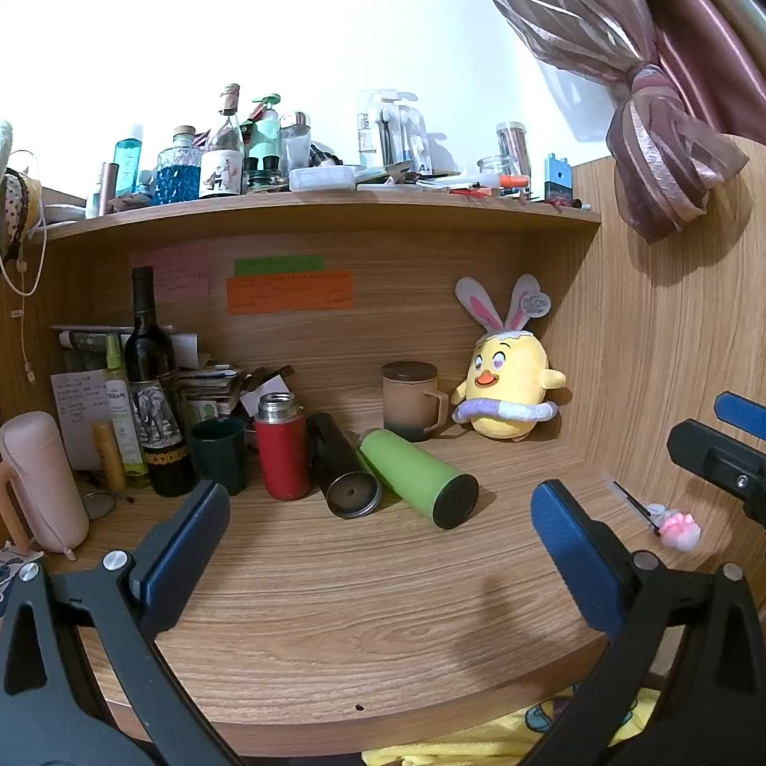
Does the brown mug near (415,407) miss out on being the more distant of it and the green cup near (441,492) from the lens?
No.
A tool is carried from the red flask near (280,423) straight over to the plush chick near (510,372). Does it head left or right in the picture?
Right.
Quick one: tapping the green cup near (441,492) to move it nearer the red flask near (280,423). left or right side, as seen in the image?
Right.
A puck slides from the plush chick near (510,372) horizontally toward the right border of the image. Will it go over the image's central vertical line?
No.
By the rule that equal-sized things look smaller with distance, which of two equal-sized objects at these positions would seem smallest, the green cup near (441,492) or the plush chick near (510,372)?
The plush chick.
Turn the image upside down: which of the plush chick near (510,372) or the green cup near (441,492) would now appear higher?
The green cup.
